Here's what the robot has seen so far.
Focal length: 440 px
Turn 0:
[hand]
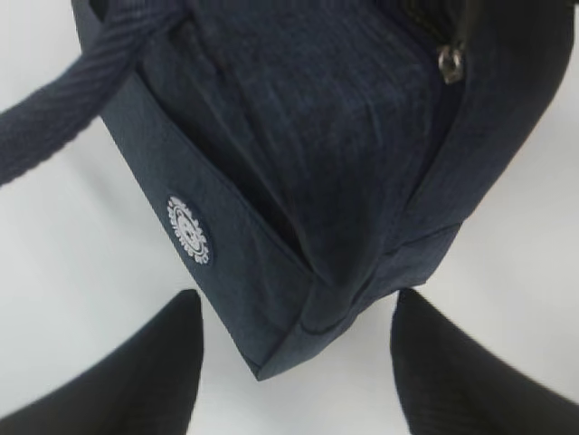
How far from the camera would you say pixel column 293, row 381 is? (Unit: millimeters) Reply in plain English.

Pixel column 293, row 381 has a depth from the camera of 272 mm.

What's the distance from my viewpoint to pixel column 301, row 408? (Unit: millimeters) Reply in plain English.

The depth of pixel column 301, row 408 is 268 mm.

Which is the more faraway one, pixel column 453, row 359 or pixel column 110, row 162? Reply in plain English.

Given pixel column 453, row 359 and pixel column 110, row 162, the farther one from the lens is pixel column 110, row 162.

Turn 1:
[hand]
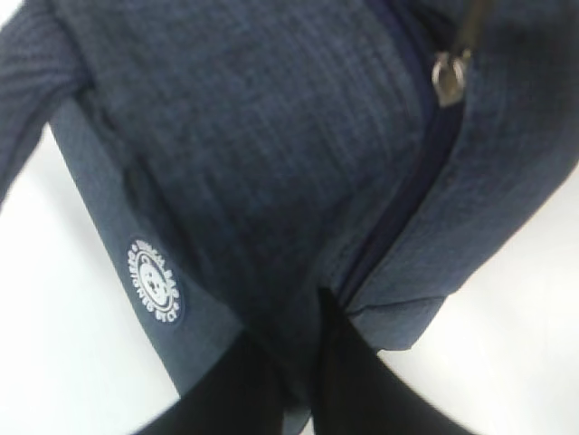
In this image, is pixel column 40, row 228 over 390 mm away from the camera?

no

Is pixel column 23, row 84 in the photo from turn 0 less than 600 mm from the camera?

yes

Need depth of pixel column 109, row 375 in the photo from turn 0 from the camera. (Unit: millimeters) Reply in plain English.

Relative to the camera, pixel column 109, row 375 in the photo from turn 0 sits at a depth of 78 mm.

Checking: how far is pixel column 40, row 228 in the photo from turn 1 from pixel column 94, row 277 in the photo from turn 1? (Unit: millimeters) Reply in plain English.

The straight-line distance between pixel column 40, row 228 in the photo from turn 1 and pixel column 94, row 277 in the photo from turn 1 is 46 mm.

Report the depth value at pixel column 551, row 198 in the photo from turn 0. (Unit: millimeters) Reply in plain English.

As far as I can tell, pixel column 551, row 198 in the photo from turn 0 is 325 mm from the camera.

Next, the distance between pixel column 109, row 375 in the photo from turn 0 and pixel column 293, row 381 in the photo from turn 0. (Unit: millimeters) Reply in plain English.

A straight line from pixel column 109, row 375 in the photo from turn 0 to pixel column 293, row 381 in the photo from turn 0 would be 213 mm long.

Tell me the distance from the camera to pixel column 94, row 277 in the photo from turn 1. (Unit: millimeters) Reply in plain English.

The estimated depth of pixel column 94, row 277 in the photo from turn 1 from the camera is 255 mm.

